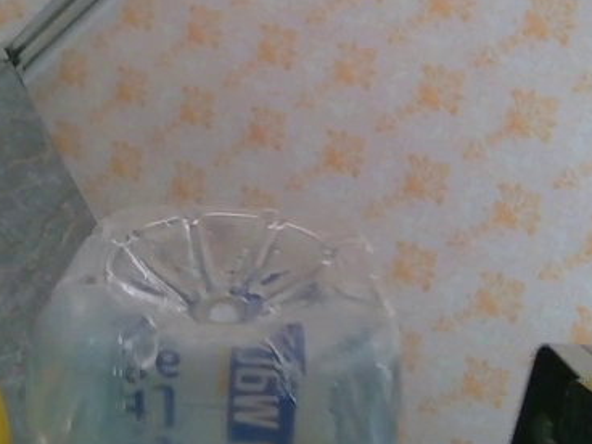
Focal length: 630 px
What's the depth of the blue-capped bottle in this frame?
Roughly 0.088 meters from the viewpoint.
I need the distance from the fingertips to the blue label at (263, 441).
0.006 meters in a straight line.
